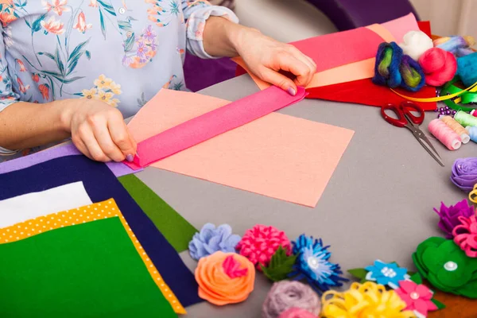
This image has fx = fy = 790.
What's the grasp width for the thread spool at pixel (x=445, y=134) in cm? Tell me briefly.
Probably around 2.3 cm.

Length of the straight line joining the scissors at pixel (x=410, y=124) and the thread spool at pixel (x=445, y=134) in cm? Tell me briefly.
~5.6 cm

How long do you think the thread spool at pixel (x=445, y=134) is in cm? Tell me briefly.
Maybe 5.3 cm.

